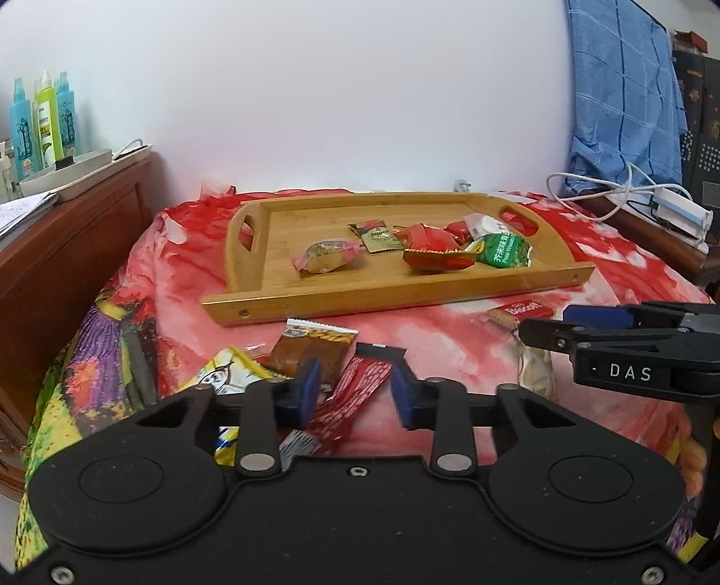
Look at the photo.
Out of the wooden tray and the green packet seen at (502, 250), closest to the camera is the wooden tray.
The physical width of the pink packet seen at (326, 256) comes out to 2.9 cm.
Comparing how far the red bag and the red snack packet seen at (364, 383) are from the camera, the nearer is the red snack packet.
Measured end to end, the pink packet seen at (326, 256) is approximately 6.3 cm.
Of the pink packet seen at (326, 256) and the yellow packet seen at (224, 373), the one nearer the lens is the yellow packet.
